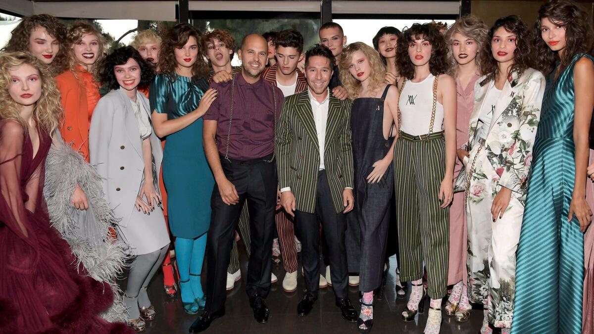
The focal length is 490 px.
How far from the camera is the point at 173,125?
3.12 m

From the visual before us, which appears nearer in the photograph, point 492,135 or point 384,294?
point 492,135

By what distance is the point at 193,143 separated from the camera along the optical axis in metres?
3.21

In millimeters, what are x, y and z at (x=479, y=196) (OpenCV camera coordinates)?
(1052, 171, 2797)

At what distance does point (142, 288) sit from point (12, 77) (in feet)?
5.07

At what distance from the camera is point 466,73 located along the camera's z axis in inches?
125

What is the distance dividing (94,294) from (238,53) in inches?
70.6

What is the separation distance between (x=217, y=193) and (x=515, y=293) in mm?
1814

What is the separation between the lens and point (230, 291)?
374cm

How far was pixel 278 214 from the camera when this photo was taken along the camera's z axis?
3729mm

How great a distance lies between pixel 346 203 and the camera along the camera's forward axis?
10.3 feet

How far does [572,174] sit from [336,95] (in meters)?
1.44

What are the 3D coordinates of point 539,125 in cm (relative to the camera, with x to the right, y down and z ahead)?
(130, -22, 259)

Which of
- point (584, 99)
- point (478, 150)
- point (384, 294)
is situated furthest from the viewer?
point (384, 294)

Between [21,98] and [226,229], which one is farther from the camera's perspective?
[226,229]

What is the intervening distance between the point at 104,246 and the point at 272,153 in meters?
1.14

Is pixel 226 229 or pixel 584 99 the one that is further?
pixel 226 229

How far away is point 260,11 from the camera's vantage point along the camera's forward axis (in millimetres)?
6883

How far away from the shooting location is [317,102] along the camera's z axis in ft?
10.2

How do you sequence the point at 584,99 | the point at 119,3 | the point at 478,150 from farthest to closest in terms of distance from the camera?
the point at 119,3
the point at 478,150
the point at 584,99

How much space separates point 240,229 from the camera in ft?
12.0

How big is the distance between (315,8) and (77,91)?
449 centimetres

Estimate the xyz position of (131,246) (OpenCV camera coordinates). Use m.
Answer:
(-1.02, 0.49, 2.99)
